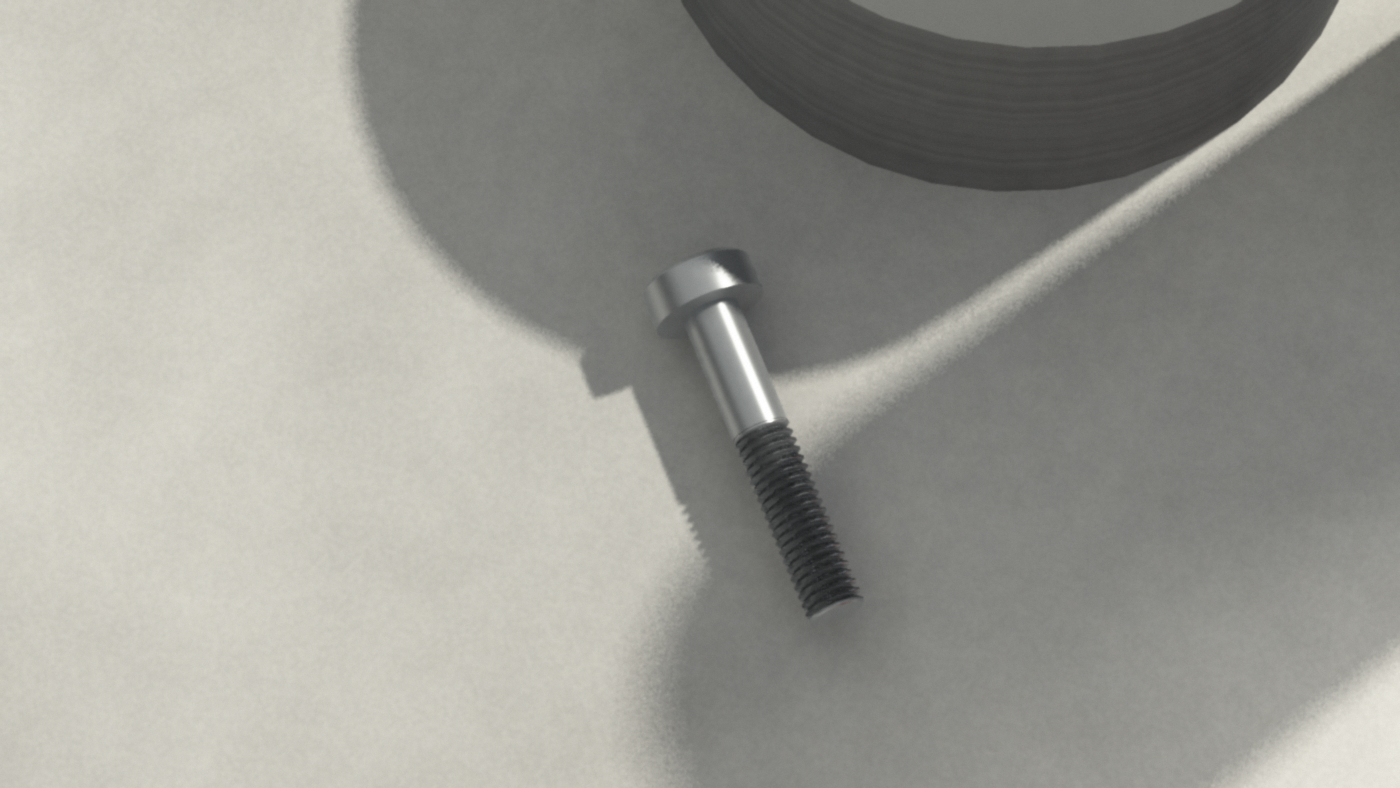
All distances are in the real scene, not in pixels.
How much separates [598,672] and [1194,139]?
108 mm

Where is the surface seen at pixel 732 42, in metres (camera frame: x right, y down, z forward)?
(0.004, -0.047, 0.498)

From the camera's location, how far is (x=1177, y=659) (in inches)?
18.92

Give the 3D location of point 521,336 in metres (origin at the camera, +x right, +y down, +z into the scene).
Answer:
(-0.024, -0.008, 0.495)

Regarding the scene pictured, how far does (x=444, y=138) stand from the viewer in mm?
504

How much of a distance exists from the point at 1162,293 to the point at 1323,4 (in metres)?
0.04

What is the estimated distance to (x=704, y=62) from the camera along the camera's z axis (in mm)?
508

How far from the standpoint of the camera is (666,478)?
0.49m

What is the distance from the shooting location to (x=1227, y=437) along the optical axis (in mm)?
490

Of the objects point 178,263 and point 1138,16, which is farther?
point 178,263

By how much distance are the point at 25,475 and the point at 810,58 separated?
0.384 ft

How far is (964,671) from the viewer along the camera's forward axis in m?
0.48

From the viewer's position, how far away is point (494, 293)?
0.50 metres

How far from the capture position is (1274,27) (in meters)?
0.48

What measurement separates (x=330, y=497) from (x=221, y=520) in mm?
15

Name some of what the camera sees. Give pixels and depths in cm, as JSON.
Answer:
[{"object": "bolt", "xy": [755, 418], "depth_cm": 47.9}]

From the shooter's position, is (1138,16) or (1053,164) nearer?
(1138,16)
